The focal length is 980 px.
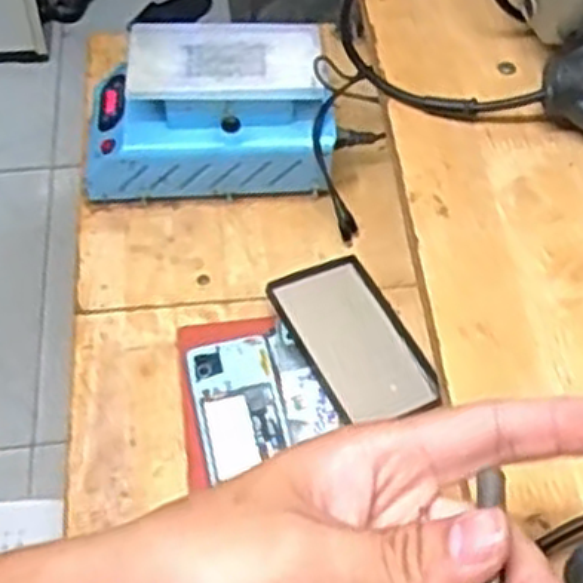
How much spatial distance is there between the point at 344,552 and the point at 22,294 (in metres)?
1.543

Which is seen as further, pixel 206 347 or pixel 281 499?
pixel 206 347

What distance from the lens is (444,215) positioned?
1.654ft

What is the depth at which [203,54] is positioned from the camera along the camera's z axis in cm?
94.4

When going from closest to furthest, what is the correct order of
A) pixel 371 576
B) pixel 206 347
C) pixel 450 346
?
pixel 371 576 < pixel 450 346 < pixel 206 347

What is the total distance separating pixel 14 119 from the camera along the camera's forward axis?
1.970m

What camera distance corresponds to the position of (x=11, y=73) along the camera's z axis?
2025mm

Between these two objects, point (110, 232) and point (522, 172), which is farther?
point (110, 232)

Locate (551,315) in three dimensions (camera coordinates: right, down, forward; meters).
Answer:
(0.127, 0.012, 0.476)

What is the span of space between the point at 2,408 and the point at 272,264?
787 mm

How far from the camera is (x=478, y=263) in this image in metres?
0.491

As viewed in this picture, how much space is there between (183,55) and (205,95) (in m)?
0.051

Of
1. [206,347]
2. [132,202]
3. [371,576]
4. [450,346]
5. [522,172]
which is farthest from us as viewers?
[132,202]

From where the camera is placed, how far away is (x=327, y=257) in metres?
0.968

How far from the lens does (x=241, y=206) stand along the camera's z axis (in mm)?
1017

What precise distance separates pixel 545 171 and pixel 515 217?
0.036 metres

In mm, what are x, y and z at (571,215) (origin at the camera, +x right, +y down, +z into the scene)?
(147, -39, 505)

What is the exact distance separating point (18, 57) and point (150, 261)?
123.9 centimetres

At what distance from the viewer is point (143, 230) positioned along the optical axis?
991 mm

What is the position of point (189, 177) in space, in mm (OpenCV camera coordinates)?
(-101, -114, 981)

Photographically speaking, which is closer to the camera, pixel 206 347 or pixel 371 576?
pixel 371 576

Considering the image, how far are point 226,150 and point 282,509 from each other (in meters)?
0.700

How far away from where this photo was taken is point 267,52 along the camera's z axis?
3.096ft
